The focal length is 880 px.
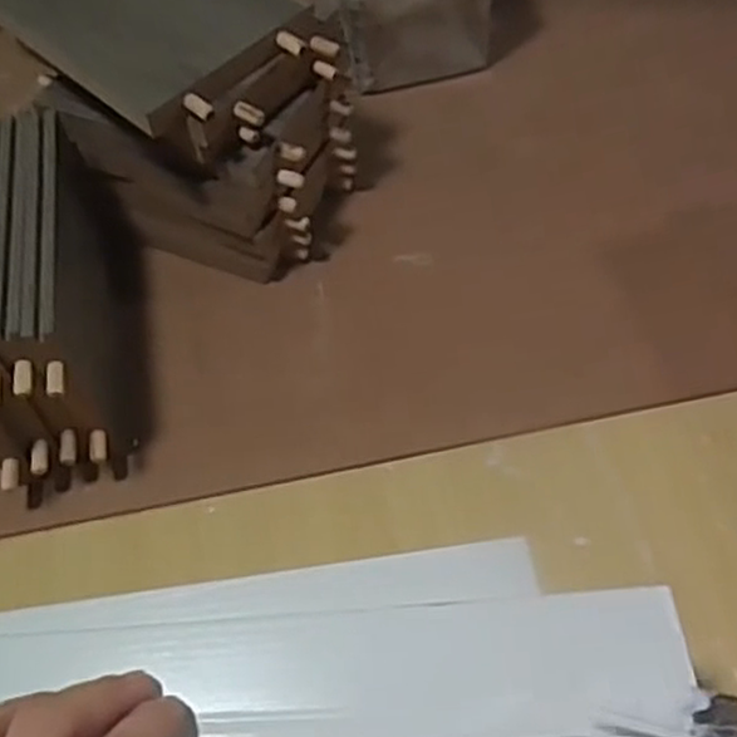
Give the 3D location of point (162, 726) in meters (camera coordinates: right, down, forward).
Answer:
(-0.066, 0.114, 0.278)

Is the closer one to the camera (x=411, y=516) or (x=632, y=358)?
(x=411, y=516)

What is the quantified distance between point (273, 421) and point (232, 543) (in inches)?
3.04

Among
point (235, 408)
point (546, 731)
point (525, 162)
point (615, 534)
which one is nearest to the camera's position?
point (546, 731)

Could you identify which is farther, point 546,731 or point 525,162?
point 525,162

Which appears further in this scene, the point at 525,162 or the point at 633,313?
the point at 525,162

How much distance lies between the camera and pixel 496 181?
0.578 meters

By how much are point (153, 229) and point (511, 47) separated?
0.306 meters

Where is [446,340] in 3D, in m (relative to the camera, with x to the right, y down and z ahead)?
(0.046, -0.016, 0.518)

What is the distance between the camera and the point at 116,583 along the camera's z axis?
443 mm

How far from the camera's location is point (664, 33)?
25.85 inches

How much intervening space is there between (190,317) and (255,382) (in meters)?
0.064

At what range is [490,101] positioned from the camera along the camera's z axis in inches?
24.55

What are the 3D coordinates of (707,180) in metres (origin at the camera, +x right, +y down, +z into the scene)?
(0.215, -0.119, 0.562)

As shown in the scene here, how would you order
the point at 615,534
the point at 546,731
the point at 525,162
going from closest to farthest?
the point at 546,731
the point at 615,534
the point at 525,162

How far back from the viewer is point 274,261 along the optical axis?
53.2 cm

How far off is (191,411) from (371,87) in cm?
27.8

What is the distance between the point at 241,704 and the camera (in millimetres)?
311

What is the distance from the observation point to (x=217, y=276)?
21.79 inches

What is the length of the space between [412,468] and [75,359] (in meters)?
0.185

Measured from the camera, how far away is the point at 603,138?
58.4 cm

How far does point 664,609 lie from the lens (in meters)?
0.314

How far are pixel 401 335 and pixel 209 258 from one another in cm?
13.1
